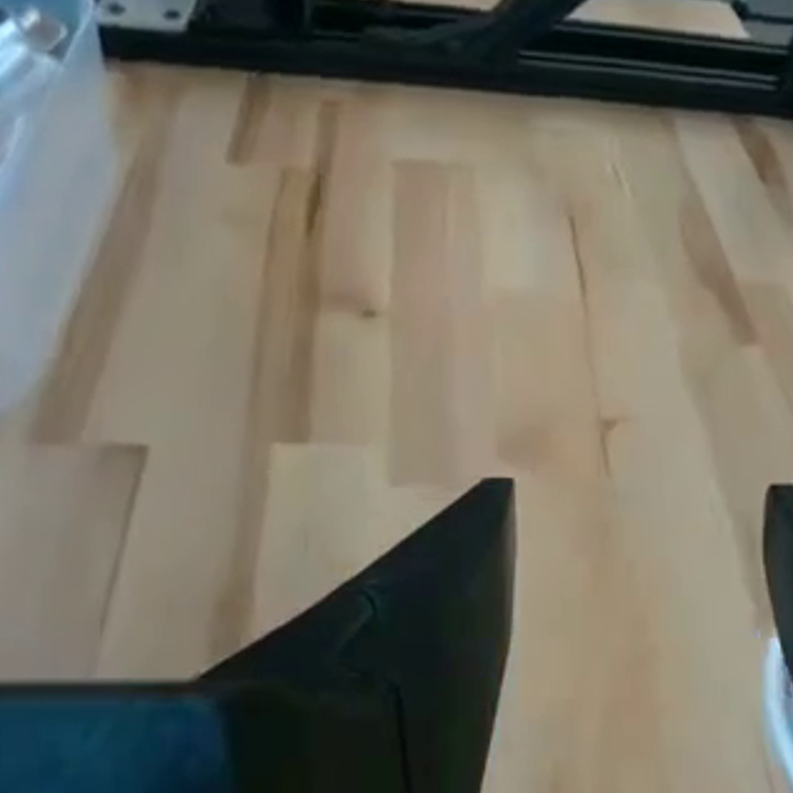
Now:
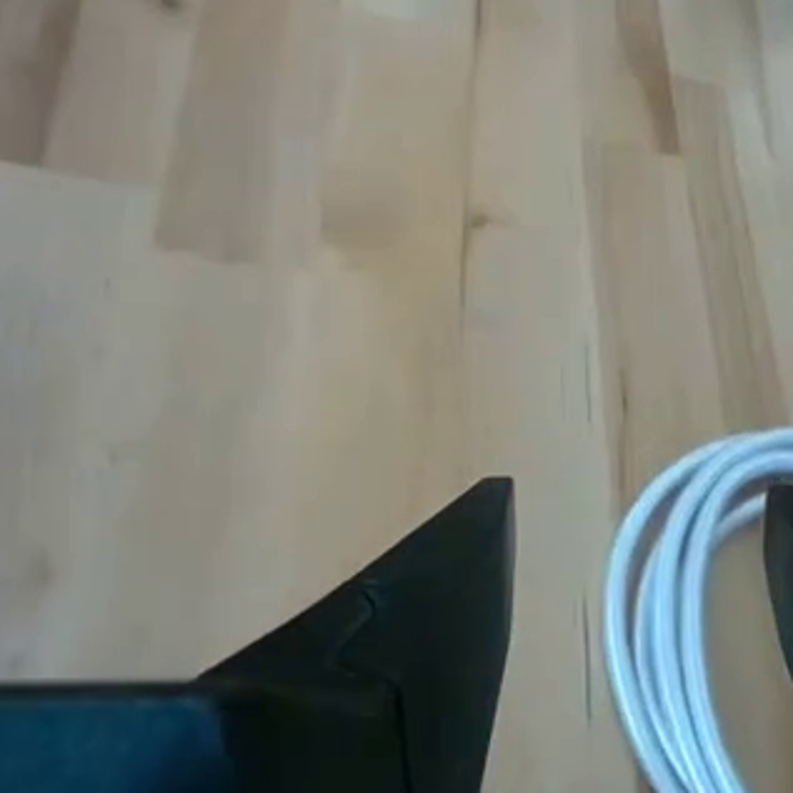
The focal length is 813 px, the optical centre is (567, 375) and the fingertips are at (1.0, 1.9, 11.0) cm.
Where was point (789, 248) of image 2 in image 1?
out of view
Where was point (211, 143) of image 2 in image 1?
[412, 406]
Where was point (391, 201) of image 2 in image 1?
[543, 422]
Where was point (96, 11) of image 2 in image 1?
[324, 332]
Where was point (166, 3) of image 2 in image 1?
[365, 315]
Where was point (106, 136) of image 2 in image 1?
[345, 414]
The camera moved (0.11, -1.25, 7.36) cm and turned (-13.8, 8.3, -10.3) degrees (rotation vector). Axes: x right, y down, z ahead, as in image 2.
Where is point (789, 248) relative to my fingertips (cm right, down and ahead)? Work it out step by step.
Match in image 1: out of view, so can't triangulate
Depth ≈ 31.9 cm
Right of the camera = (x - centre x) · depth / focal length = (789 - 567) · 31.9 / 813 = 8.7 cm
Down from the camera = (y - centre y) · depth / focal length = (248 - 375) · 31.9 / 813 = -5.0 cm
From the fingertips = (right, down, depth) - fingertips = (8.7, -5.0, 31.9) - (1.0, 1.9, 11.0) = (7.7, -6.9, 20.9) cm
Between the fingers? no
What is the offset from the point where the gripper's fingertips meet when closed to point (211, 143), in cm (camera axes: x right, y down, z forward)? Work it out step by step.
Match in image 1: (412, 406)
Lens distortion: small
Corrected for the turn = (412, 406) rotated by (13.8, -8.3, 10.3) degrees = (295, 164)
Shift in x = 295 - 211 = 84 px
Pixels from centre = 295 - 567 = -272 px
Depth = (focal length · move right - pixels from centre · move ahead) / shift = (813 · 0.11 - (-272) · 7.36) / 84 = (89.43 - (-2001.92)) / 84 = 2091.35 / 84 = 24.9 cm
Right of the camera = (x - centre x) · depth / focal length = (211 - 567) · 24.9 / 813 = -10.9 cm
Down from the camera = (y - centre y) · depth / focal length = (143 - 375) · 24.9 / 813 = -7.1 cm
From the fingertips = (right, down, depth) - fingertips = (-10.9, -7.1, 24.9) - (1.0, 1.9, 11.0) = (-11.9, -9.0, 13.9) cm
Between the fingers? no
